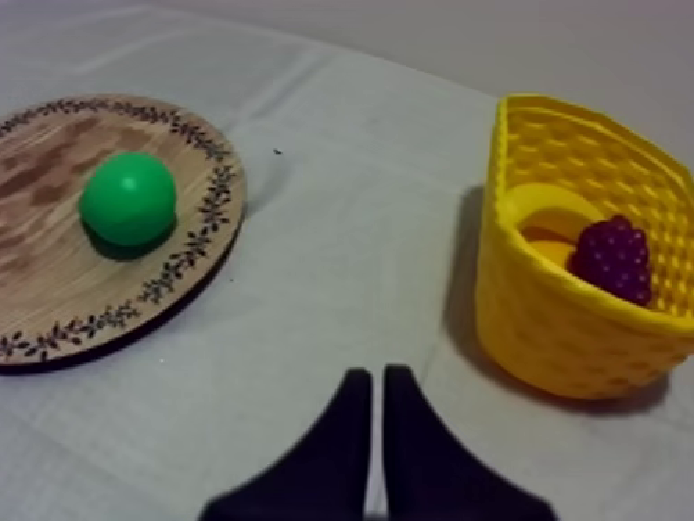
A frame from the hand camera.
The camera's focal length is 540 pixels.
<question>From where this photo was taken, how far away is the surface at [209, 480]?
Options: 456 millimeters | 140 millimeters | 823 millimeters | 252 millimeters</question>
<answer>252 millimeters</answer>
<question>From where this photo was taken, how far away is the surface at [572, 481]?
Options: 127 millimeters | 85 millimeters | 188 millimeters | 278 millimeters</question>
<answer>278 millimeters</answer>
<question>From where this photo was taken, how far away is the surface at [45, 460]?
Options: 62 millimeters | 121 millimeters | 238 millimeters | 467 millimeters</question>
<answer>238 millimeters</answer>
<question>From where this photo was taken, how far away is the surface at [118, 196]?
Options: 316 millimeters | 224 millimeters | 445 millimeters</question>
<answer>316 millimeters</answer>
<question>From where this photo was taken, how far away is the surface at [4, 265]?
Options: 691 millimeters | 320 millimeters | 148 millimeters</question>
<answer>320 millimeters</answer>
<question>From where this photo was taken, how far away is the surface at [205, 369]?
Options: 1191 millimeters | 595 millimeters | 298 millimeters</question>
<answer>298 millimeters</answer>
